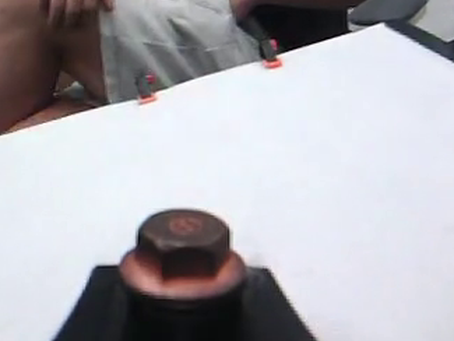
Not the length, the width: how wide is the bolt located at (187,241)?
About 0.015 metres
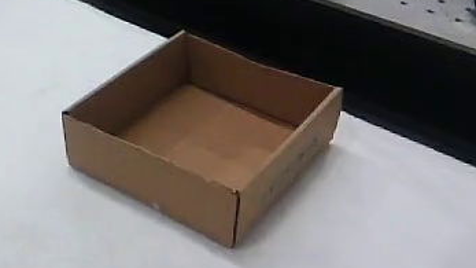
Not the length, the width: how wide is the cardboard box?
About 0.158 metres
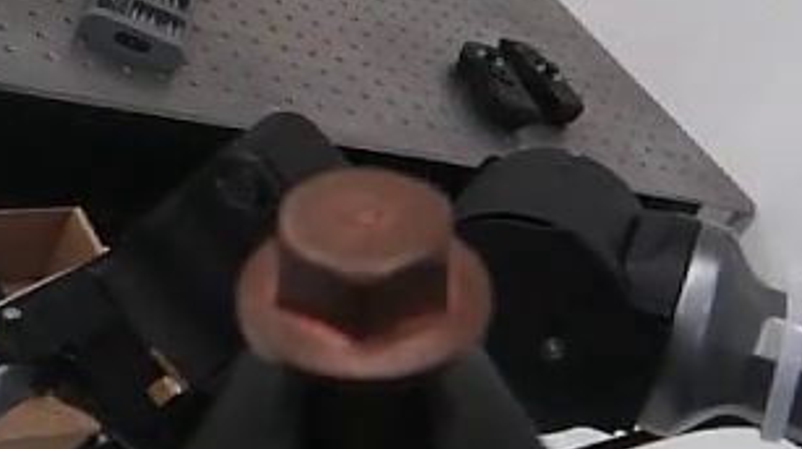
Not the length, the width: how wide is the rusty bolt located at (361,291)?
About 0.018 metres
